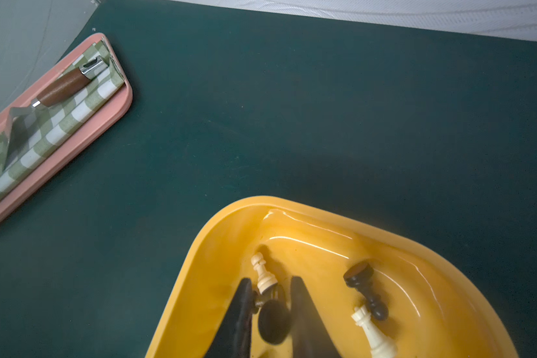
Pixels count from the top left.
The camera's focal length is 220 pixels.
**Question:** Is the gripper's aim off the cream pawn near (264, 273) by no more than 3 cm?
**Answer:** No

**Question:** Is the gripper's aim off the cream queen near (375, 337) by no more than 4.7 cm?
**Answer:** No

**Question:** What is the depth gap between the gripper fingertips and the cream pawn near (264, 273), along the approach direction only, in cm? A rough figure will do. Digits only.
**Answer:** 6

**Question:** how far ahead along the gripper direction is the cream queen near (375, 337)
[cm] A rough figure will do. Digits only.
**Answer:** 2

